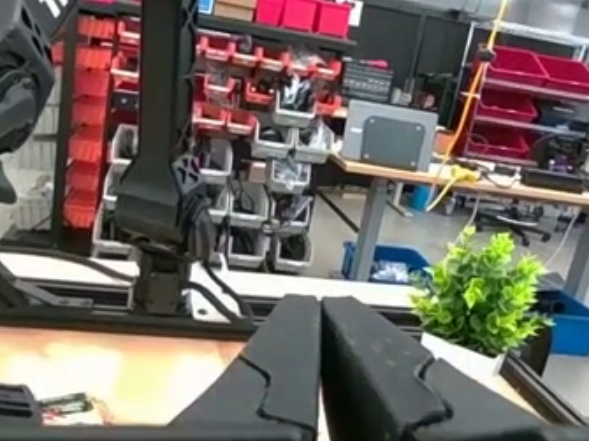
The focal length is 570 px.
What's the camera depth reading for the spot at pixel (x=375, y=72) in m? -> 3.4 meters.
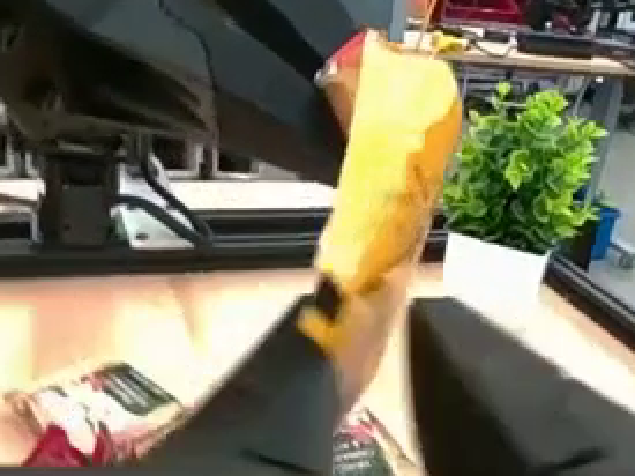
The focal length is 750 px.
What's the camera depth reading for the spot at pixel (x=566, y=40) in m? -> 2.9 meters.
